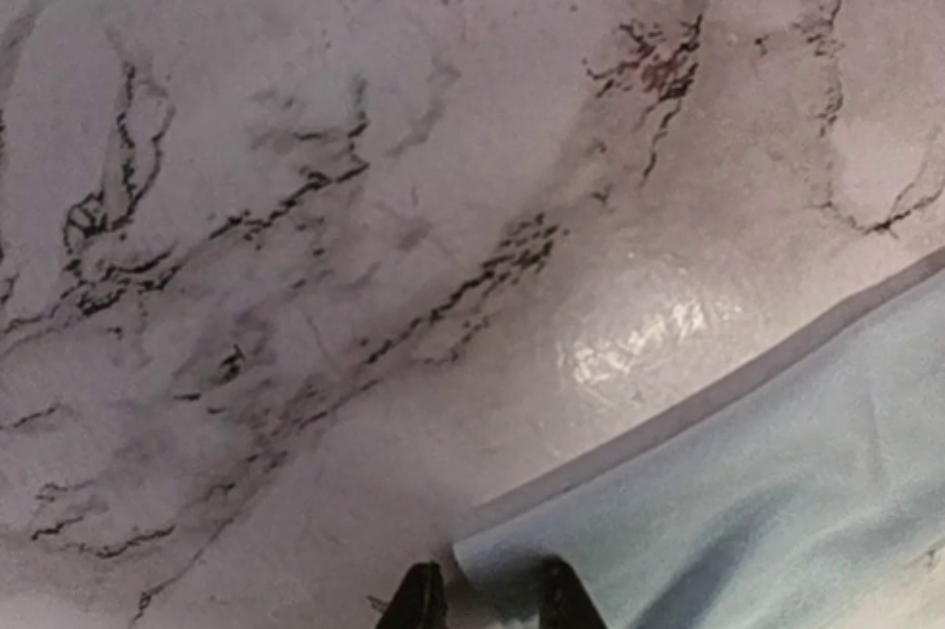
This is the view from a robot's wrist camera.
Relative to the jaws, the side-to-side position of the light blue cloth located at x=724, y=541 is 4.0 cm to the right.
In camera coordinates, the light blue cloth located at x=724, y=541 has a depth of 9.9 cm.
